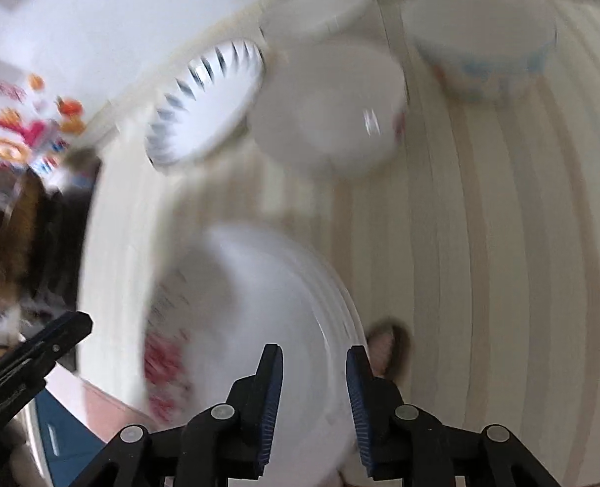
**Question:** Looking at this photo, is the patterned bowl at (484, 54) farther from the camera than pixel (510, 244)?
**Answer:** no

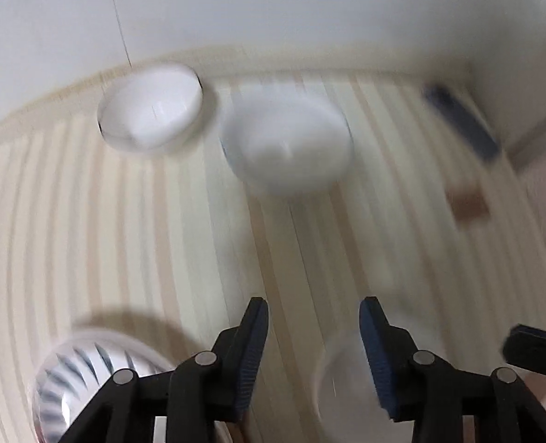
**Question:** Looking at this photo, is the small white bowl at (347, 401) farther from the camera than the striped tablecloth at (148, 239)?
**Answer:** no

